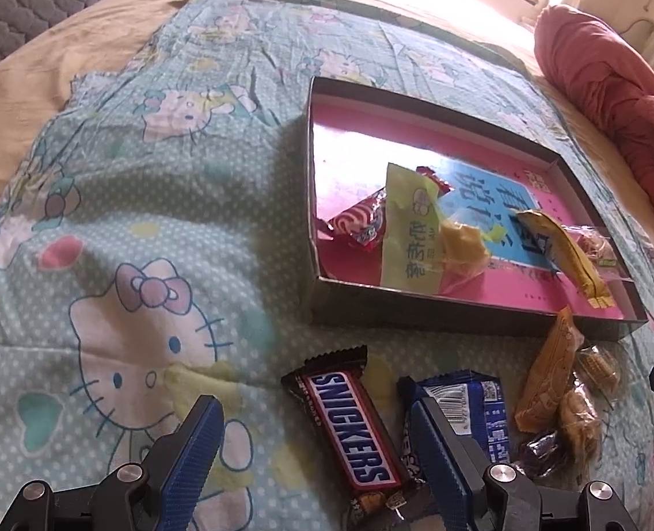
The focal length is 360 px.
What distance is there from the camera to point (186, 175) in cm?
21.4

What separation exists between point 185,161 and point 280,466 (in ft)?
0.64

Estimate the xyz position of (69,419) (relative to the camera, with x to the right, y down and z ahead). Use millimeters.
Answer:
(-116, 65, 117)

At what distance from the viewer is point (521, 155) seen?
351 millimetres

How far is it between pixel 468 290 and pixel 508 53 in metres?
0.71

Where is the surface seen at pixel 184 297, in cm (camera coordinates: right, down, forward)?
(-6.7, 1.4, 15.9)

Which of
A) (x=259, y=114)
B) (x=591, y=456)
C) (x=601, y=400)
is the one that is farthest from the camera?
(x=259, y=114)

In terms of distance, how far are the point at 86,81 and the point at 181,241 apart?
0.24 metres

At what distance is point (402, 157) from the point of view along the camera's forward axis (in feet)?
0.94

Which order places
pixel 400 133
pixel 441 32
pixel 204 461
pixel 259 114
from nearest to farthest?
pixel 204 461 < pixel 259 114 < pixel 400 133 < pixel 441 32

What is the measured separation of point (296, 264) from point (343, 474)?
0.12m

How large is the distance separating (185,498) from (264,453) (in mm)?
66

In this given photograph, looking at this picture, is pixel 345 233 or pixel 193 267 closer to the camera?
pixel 193 267

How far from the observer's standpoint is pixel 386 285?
19.1cm

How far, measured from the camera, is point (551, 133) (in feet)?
1.56

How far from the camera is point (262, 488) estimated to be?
0.398ft

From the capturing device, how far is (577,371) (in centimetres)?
17.9

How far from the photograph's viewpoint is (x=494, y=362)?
19.1 cm

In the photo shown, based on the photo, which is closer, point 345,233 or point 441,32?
point 345,233

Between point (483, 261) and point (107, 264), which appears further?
point (483, 261)

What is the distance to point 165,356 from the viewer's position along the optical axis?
0.459 ft

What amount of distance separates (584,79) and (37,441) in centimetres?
100.8

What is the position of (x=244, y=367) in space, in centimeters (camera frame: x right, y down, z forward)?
(-3.7, 4.5, 14.9)
